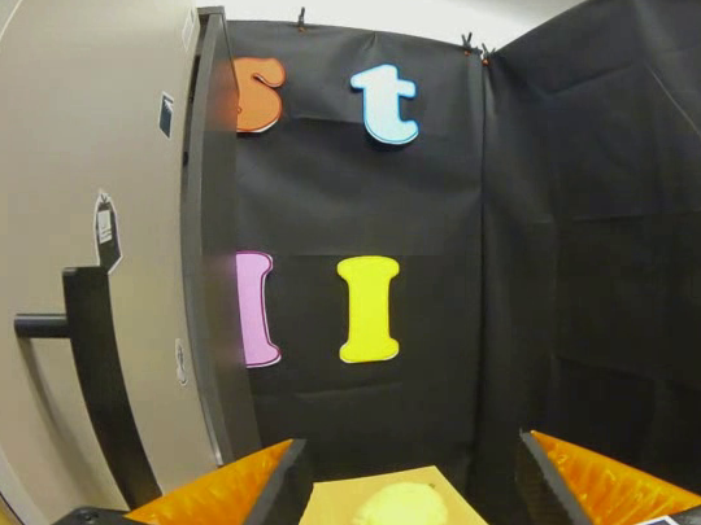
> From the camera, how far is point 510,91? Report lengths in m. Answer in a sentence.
From the lens, point 510,91 is about 0.984 m away.
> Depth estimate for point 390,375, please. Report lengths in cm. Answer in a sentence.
In this image, the depth of point 390,375 is roughly 106.2 cm.
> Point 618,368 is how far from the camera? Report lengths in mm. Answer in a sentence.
Point 618,368 is at a depth of 650 mm.
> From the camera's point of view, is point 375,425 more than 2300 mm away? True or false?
false
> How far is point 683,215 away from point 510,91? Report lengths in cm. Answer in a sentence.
Between point 683,215 and point 510,91, the distance is 65.1 cm.
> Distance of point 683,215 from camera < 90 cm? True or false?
true
